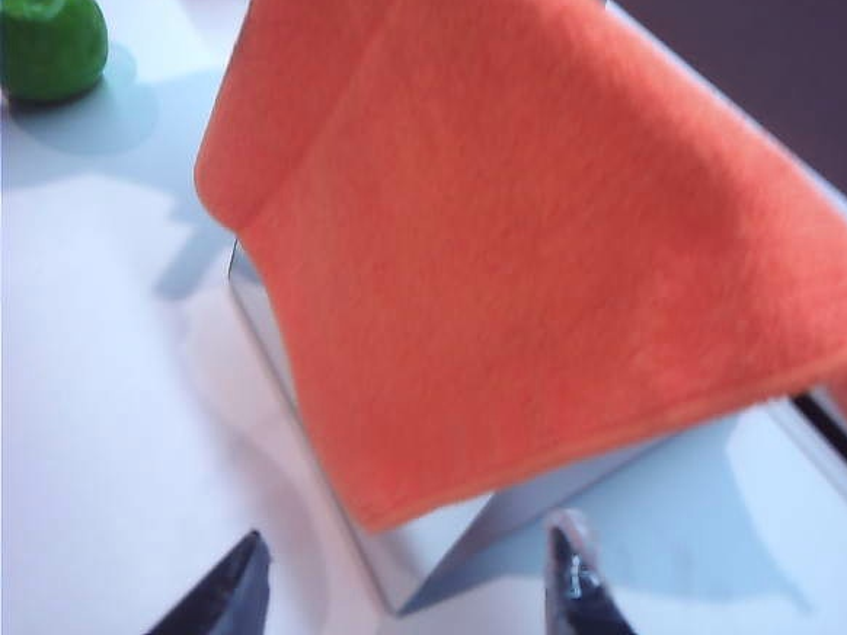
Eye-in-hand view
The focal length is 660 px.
Question: How far should you strafe to line up with the cloth at <524, 227>?
Answer: 2.1 cm to the right

Question: How far should you strafe to line up with the apple at <51, 31>?
Answer: 24.5 cm to the left

Question: Tool tip moves 6 cm along its heading. Still short of the cloth at <524, 227> afterwards? Write 1 for yes and 0 for no.
Answer: 1

Question: What's the vertical misalignment between the gripper heading and the apple at <51, 31>, seen in the wrist cam?
Answer: 0.5 cm up

Question: Would a 20 cm advance of the TCP along its approach vector fall short of the apple at <51, 31>? Write 1 for yes and 0 for no.
Answer: 1

